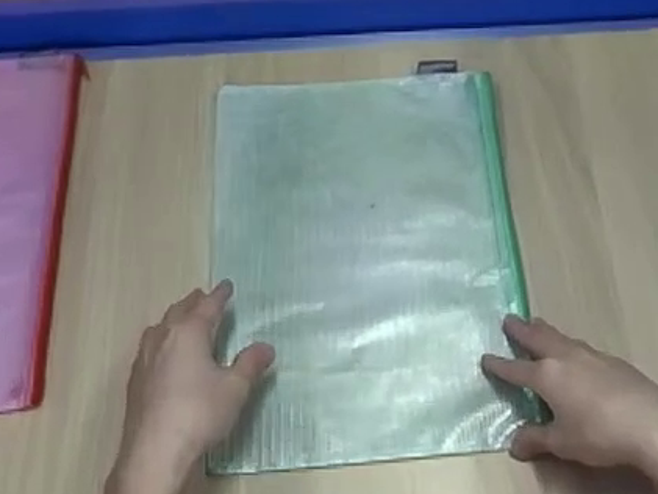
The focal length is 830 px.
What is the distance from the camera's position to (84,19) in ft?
2.577

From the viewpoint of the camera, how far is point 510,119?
2.341 feet

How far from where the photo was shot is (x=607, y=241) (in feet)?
2.116

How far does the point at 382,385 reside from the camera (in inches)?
23.55

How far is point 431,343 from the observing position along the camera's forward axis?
61.6 cm

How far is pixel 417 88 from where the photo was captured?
737 millimetres

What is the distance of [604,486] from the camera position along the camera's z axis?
1.782 ft

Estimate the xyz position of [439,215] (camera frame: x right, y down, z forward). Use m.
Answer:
(0.091, -0.026, 0.671)

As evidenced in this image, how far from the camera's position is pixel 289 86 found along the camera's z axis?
2.467ft

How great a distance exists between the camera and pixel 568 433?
49.5 cm
